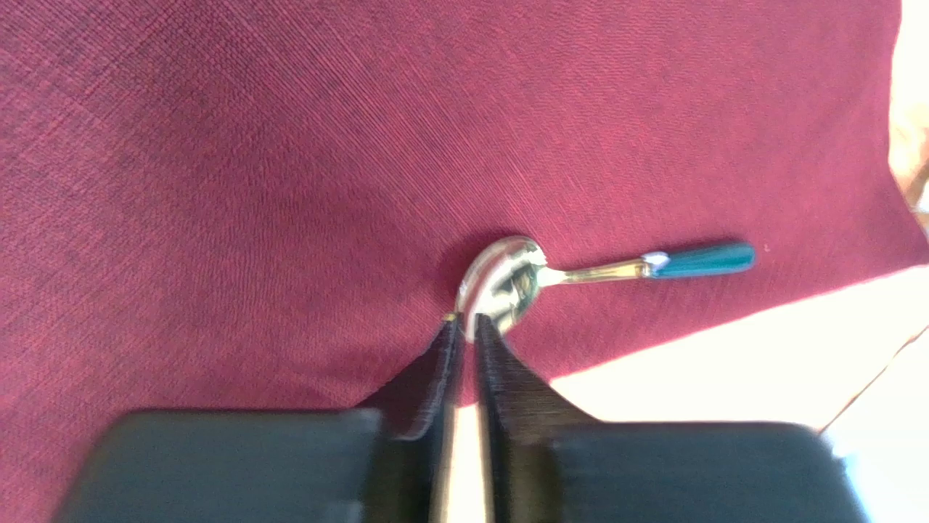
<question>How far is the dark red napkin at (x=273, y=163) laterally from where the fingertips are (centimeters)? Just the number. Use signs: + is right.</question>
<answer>-5.1</answer>
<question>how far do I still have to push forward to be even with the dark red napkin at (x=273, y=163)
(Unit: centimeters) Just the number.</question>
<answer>1.8</answer>
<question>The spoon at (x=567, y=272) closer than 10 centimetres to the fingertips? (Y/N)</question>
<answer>Y</answer>
